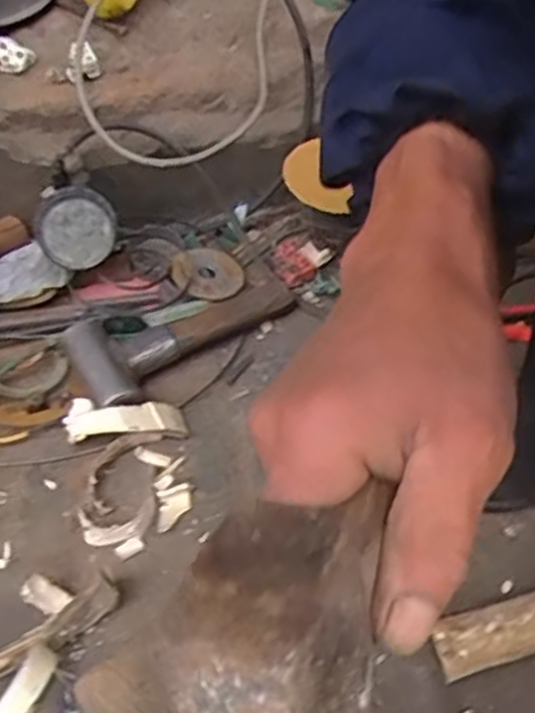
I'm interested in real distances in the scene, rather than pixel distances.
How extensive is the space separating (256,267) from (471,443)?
1.719 ft

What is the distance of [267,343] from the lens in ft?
2.174

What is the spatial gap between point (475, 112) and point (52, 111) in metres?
0.488

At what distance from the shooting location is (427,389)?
219mm

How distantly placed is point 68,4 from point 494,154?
569mm

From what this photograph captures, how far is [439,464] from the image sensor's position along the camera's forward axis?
0.214m

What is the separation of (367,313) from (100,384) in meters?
0.408

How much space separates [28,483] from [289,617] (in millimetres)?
473

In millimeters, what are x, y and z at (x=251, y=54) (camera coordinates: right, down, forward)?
(-15, -281, 690)

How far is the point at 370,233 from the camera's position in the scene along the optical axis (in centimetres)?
28.4

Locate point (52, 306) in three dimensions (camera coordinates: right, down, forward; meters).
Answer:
(-0.198, -0.046, 0.678)

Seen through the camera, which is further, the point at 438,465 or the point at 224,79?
the point at 224,79

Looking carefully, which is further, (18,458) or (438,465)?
(18,458)

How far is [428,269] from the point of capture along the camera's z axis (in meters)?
0.246

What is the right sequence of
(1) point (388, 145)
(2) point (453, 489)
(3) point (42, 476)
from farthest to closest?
(3) point (42, 476) > (1) point (388, 145) > (2) point (453, 489)

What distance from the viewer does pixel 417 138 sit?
0.950 feet

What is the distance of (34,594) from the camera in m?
0.510

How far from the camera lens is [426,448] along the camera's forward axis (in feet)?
0.706

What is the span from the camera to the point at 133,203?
727 mm

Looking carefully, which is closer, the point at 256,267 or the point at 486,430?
the point at 486,430

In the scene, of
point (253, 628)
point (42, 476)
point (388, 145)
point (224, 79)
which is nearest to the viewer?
point (253, 628)

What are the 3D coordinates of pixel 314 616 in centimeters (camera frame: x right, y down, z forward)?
(1.0, 5.3, 14.9)

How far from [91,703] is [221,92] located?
51.3 centimetres
